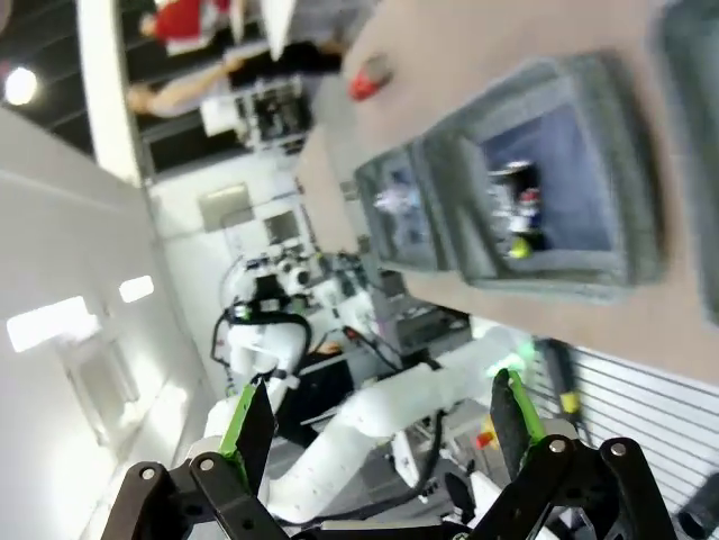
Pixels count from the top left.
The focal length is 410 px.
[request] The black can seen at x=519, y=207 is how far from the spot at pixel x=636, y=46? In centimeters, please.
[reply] 23.7
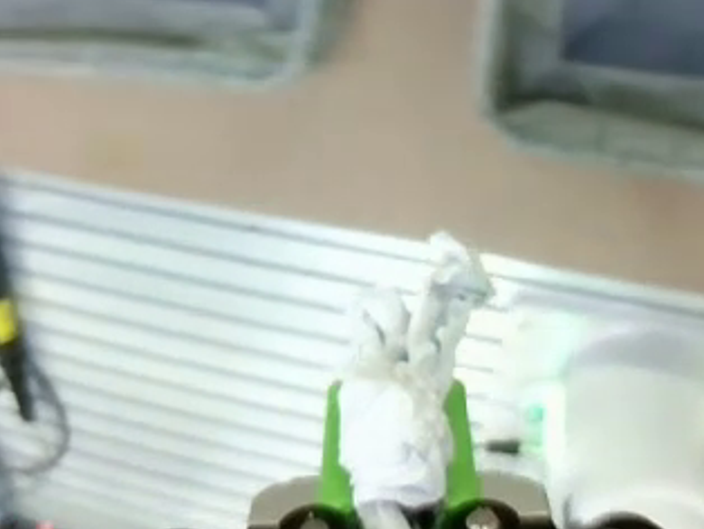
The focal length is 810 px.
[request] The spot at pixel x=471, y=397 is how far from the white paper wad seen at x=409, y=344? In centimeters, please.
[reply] 58.1
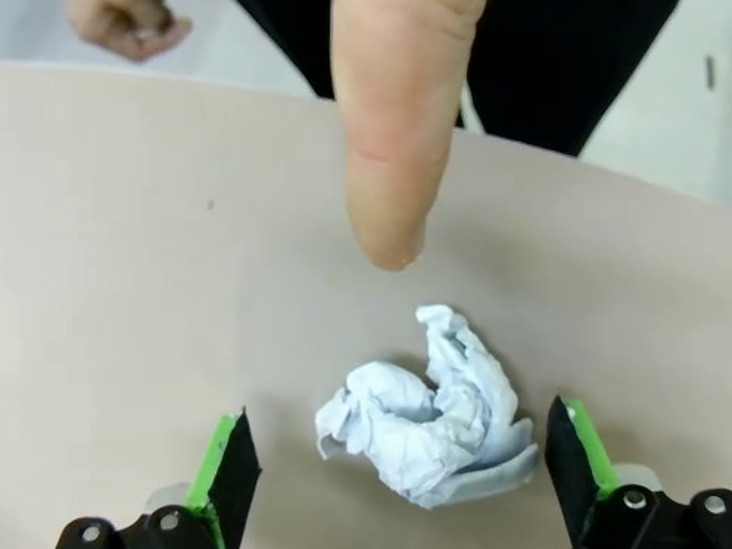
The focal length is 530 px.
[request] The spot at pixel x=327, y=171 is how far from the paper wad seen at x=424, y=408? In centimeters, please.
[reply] 8.2
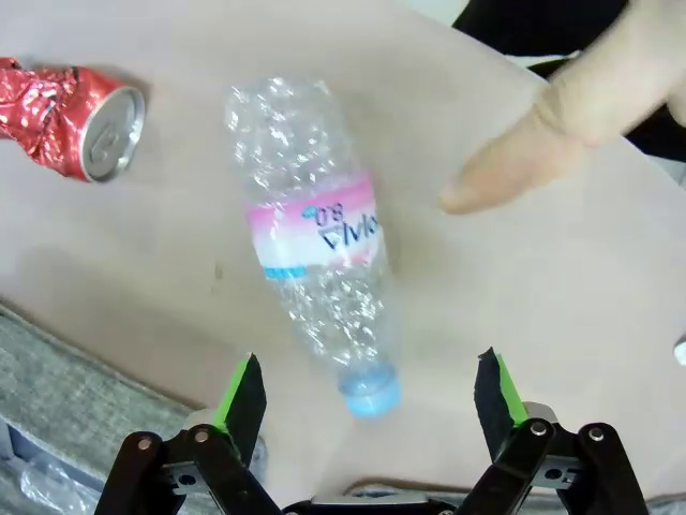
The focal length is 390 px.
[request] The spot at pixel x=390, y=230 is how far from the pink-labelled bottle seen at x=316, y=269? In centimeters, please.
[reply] 5.8
